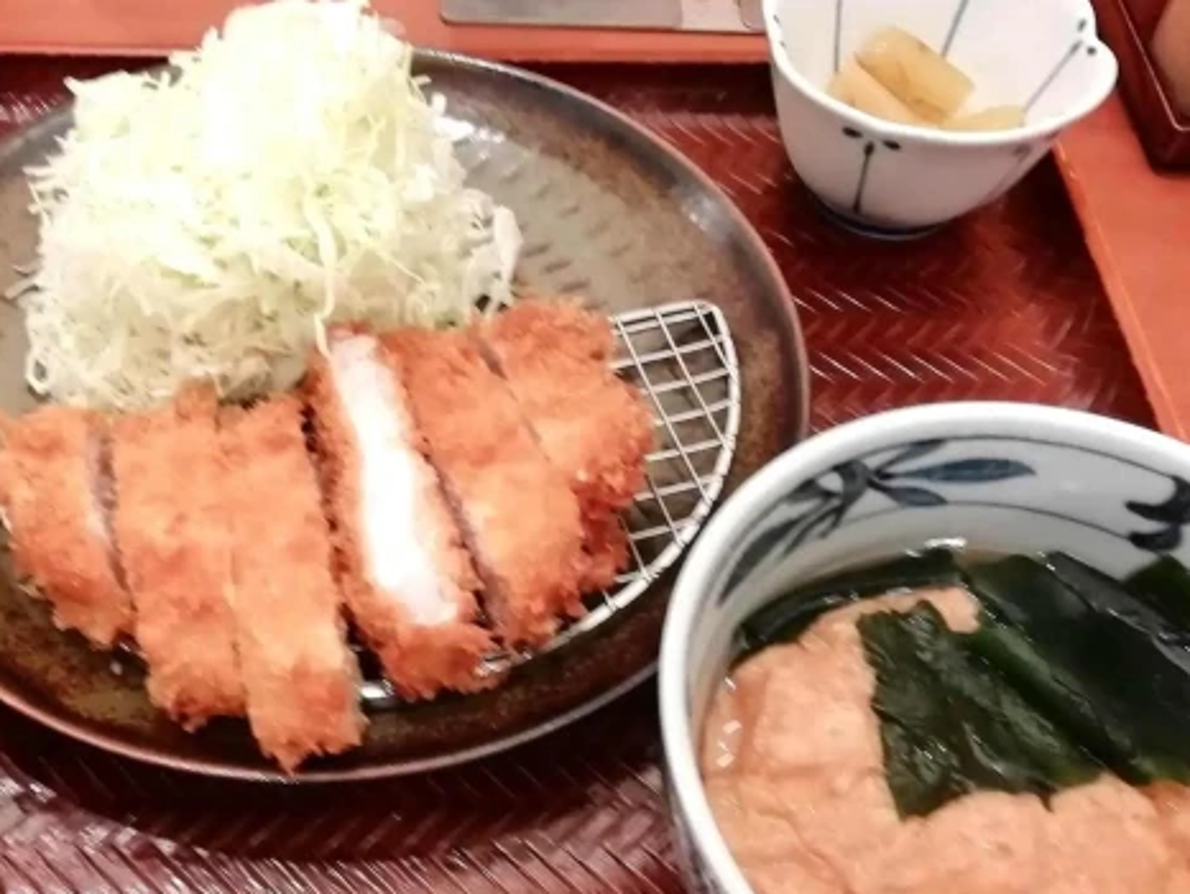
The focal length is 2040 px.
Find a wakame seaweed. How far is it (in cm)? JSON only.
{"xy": [1058, 678], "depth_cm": 44.2}
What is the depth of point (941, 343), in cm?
58.4
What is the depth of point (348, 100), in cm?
59.1
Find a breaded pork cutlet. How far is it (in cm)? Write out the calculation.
Location: (287, 591)
Endpoints: (259, 404), (310, 754)
Apparent size = sqrt((310 - 259)**2 + (754 - 404)**2) = 354 px
Actual size ~ 8.7 cm
Distance = focal length * actual size / apparent size = 2040 * 8.7 / 354 = 50.1 cm
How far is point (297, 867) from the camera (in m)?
0.48
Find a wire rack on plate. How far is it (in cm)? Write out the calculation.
Location: (675, 466)
Endpoints: (389, 706), (721, 312)
Apparent size = sqrt((721 - 389)**2 + (706 - 312)**2) = 515 px
Actual size ~ 14.1 cm
Distance = focal length * actual size / apparent size = 2040 * 14.1 / 515 = 55.9 cm
